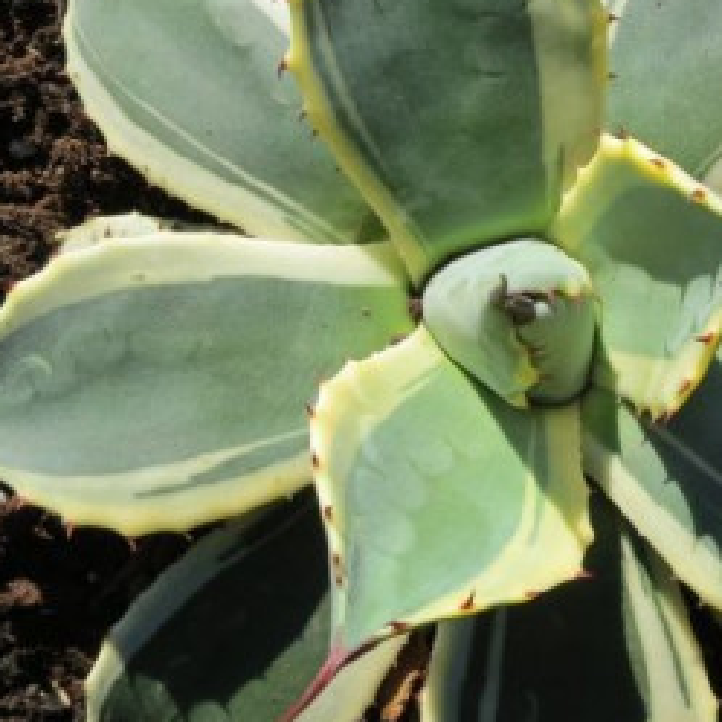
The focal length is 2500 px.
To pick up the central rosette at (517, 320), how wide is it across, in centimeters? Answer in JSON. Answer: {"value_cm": 3.7}
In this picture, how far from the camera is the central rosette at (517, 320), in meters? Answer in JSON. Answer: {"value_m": 0.498}
